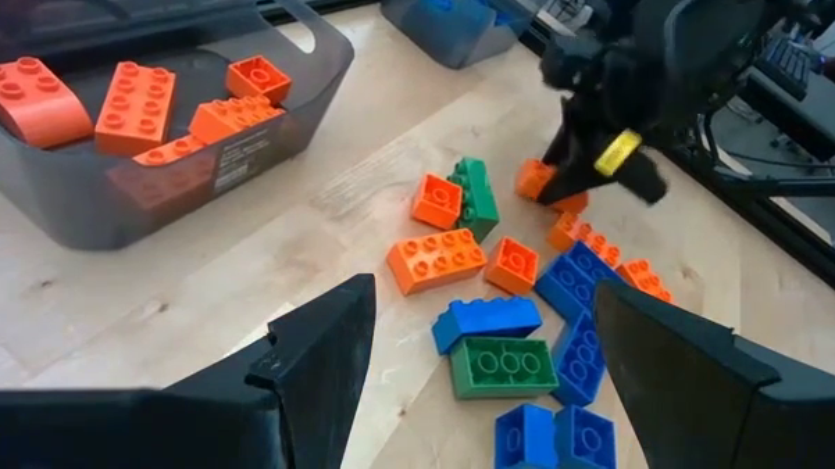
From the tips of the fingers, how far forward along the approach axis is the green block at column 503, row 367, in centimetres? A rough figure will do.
Estimated 14 cm.
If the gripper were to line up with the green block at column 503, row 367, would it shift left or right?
From what I can see, right.
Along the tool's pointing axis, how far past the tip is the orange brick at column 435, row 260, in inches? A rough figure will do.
Roughly 7 in.
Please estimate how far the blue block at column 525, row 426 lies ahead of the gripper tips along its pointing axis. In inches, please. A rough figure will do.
The blue block at column 525, row 426: 4 in.
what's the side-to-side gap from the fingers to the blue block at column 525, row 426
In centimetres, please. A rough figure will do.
Roughly 3 cm to the right.
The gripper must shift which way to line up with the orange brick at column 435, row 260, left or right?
Should be left.
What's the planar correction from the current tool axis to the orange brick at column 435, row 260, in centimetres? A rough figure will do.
You'd move 2 cm to the left and 7 cm down.
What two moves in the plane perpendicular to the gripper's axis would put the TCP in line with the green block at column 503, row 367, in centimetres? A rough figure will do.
The alignment correction needed for the green block at column 503, row 367 in the gripper frame is 3 cm to the right and 12 cm down.
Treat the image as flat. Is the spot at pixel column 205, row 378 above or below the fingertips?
In the image, the spot at pixel column 205, row 378 is below the fingertips.
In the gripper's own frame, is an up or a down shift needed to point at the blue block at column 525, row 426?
In the gripper's own frame, the vertical direction toward the blue block at column 525, row 426 is down.
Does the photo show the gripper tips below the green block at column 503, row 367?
No.
